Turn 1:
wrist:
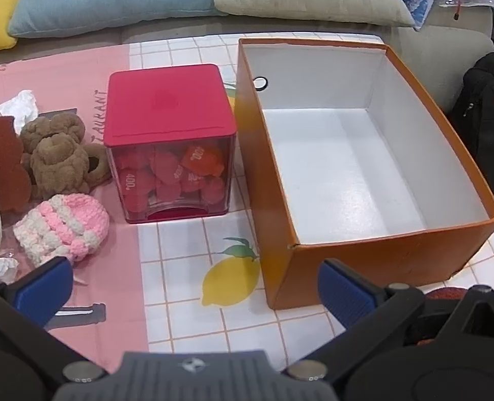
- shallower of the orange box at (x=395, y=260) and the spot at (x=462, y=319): the spot at (x=462, y=319)
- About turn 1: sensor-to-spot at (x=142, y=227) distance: 39.6 cm
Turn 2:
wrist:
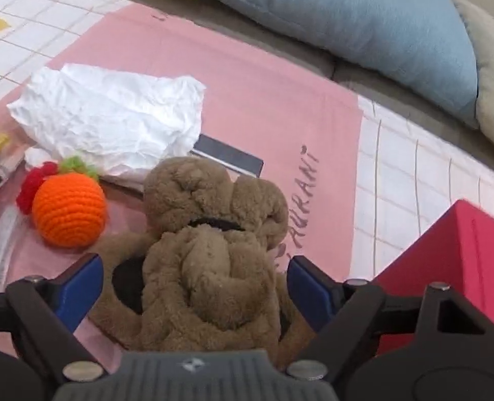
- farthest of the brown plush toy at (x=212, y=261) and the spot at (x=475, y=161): the spot at (x=475, y=161)
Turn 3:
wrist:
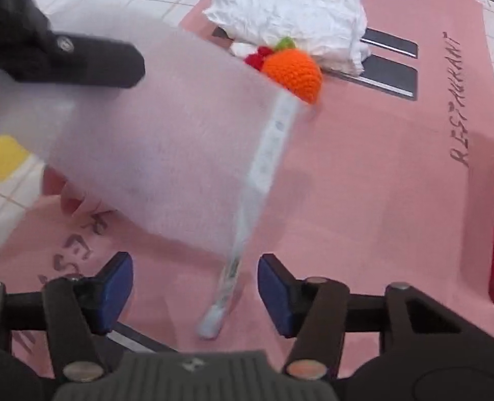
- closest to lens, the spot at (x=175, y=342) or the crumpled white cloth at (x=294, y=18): the spot at (x=175, y=342)
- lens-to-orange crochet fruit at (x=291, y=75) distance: 22.7 cm
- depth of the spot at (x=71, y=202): 21.3 cm
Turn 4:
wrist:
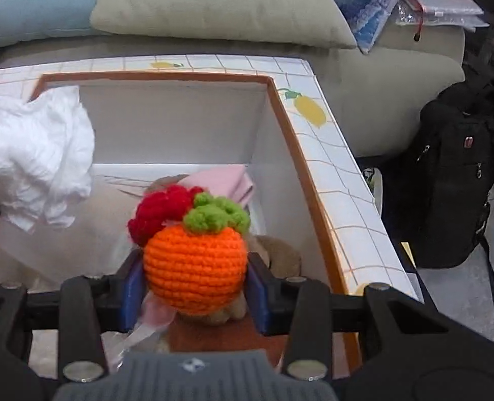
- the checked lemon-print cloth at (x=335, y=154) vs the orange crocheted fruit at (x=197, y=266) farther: the checked lemon-print cloth
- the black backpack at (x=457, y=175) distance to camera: 72.7 cm
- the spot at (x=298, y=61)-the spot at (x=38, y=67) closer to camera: the spot at (x=38, y=67)
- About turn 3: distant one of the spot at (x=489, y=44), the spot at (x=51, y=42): the spot at (x=489, y=44)
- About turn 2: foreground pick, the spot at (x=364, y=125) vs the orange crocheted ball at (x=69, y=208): the orange crocheted ball at (x=69, y=208)
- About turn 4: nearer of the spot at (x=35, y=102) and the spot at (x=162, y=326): the spot at (x=35, y=102)
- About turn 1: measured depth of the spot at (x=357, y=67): 49.1 cm
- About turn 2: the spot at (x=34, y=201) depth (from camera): 18.0 cm
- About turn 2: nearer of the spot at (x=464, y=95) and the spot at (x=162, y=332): the spot at (x=162, y=332)
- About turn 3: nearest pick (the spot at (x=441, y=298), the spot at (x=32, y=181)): the spot at (x=441, y=298)
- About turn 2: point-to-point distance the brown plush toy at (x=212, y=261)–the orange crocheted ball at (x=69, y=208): 7.9 cm
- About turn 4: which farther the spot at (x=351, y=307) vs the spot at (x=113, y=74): the spot at (x=113, y=74)
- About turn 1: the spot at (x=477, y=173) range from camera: 33.3 cm
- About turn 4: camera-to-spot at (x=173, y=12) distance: 52.3 cm
